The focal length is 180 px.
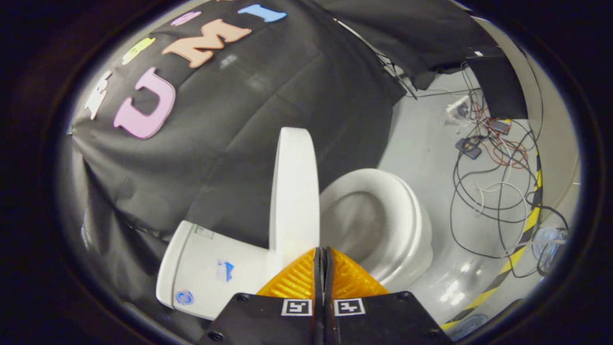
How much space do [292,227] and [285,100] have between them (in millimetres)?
643

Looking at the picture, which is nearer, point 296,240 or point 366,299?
point 366,299

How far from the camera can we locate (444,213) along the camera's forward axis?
50.9cm

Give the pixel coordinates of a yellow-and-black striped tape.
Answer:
(519,251)

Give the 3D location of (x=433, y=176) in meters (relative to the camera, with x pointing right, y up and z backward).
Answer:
(0.545, -0.012, -0.628)

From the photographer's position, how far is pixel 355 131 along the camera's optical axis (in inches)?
31.75

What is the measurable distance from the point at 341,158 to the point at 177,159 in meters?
0.715

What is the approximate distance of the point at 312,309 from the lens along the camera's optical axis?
5.6 centimetres

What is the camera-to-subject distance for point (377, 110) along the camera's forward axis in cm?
84.4

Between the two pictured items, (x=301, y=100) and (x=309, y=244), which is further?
(x=301, y=100)

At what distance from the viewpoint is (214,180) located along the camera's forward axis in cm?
63.1

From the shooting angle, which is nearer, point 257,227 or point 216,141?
point 216,141

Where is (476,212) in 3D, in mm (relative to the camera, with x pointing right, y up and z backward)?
(619, -158, -408)

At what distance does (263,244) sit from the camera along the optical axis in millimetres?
748

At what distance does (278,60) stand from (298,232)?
2.502 ft

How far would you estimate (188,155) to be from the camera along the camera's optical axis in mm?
573

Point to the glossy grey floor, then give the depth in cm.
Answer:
(424,143), 74.5 cm

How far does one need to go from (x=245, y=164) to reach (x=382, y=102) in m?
0.801

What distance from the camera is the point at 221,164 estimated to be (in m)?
0.628
